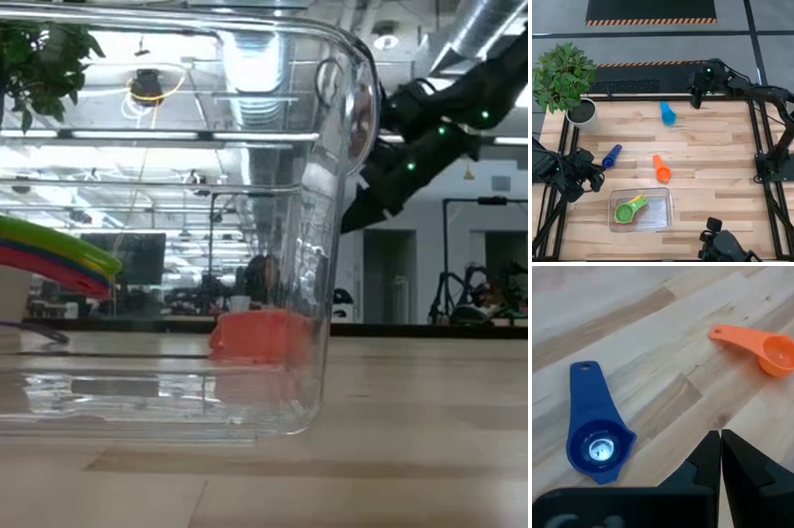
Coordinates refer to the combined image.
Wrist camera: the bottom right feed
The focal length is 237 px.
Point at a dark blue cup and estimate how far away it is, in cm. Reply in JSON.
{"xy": [595, 433], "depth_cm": 22.2}
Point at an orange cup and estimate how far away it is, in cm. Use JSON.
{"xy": [768, 348], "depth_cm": 33.8}
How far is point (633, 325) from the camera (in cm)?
30.2
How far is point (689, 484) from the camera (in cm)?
5.9
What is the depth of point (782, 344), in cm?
33.6
